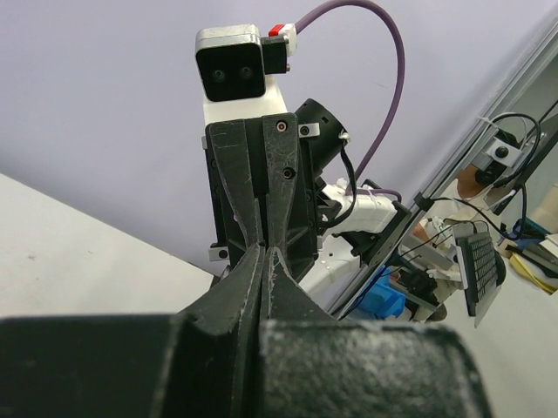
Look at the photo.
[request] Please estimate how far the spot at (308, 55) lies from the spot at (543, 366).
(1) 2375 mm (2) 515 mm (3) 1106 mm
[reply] 1
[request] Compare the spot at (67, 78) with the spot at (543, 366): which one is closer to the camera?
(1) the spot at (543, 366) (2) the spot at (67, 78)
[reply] 2
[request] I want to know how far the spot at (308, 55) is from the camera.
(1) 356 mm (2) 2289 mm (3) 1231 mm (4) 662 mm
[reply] 4
